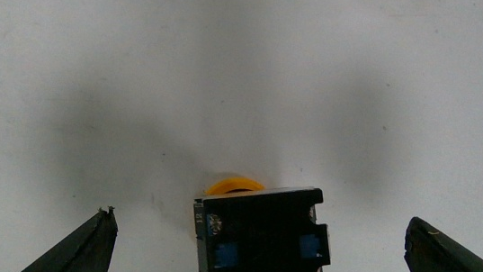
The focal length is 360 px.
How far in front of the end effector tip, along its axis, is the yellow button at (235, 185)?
2.0 in

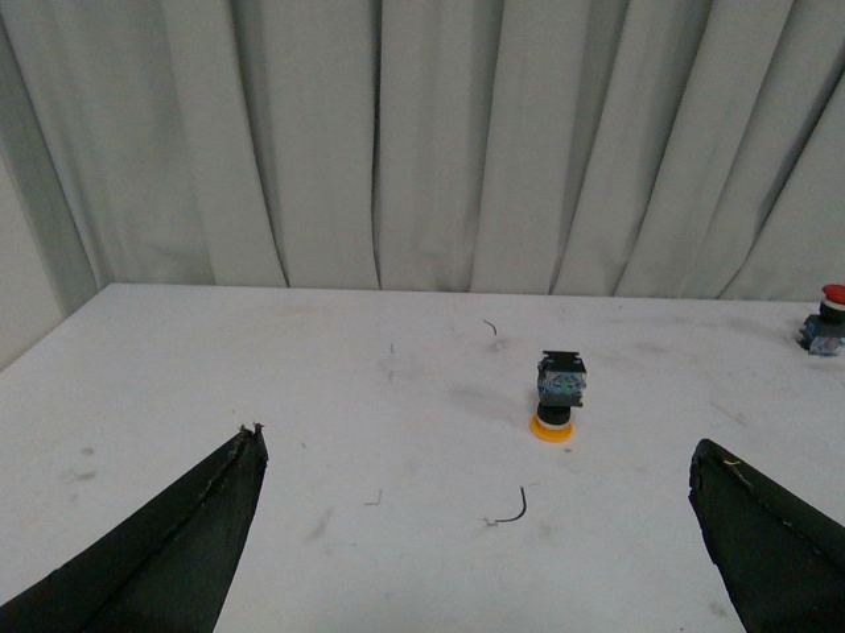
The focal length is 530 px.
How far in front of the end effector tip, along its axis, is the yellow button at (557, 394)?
10.9 in

